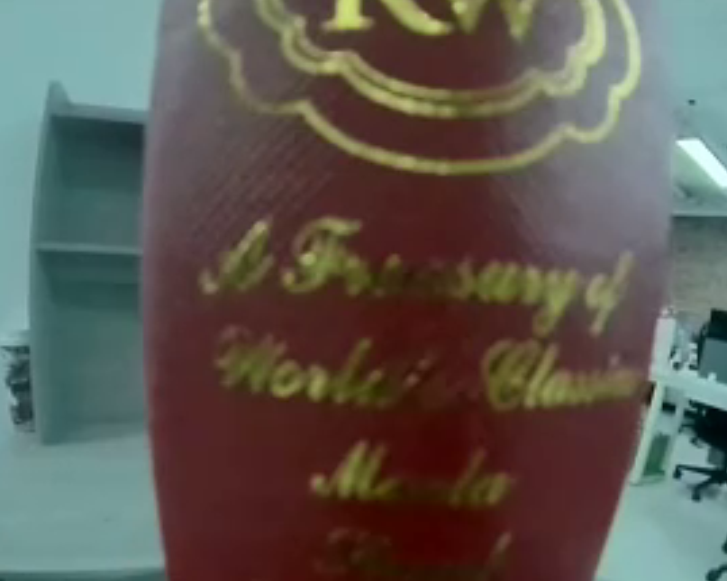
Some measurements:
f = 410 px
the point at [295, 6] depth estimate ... 43 millimeters.
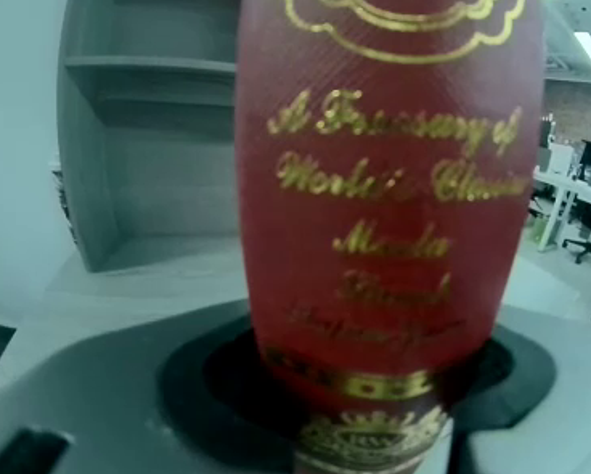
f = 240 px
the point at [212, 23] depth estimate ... 331 millimeters.
